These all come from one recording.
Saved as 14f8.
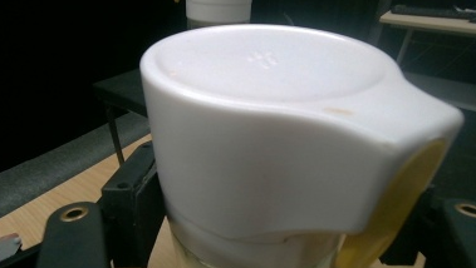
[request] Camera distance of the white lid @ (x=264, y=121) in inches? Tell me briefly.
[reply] Depth: 1.9 in.
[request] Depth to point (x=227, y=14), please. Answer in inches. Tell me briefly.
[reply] Roughly 8.6 in.
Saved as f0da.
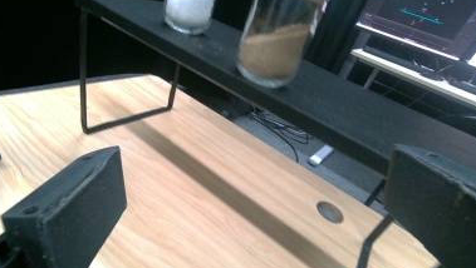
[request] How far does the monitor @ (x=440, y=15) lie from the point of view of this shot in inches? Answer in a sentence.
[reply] I'd estimate 60.7 in.
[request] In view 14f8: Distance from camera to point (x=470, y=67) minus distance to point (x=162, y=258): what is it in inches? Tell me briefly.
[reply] Just about 48.1 in.
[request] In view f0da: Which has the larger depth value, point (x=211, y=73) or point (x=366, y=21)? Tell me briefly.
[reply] Probably point (x=366, y=21).
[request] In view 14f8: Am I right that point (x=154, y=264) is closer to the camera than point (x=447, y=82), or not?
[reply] yes
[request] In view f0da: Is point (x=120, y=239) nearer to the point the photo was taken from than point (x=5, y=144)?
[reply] yes
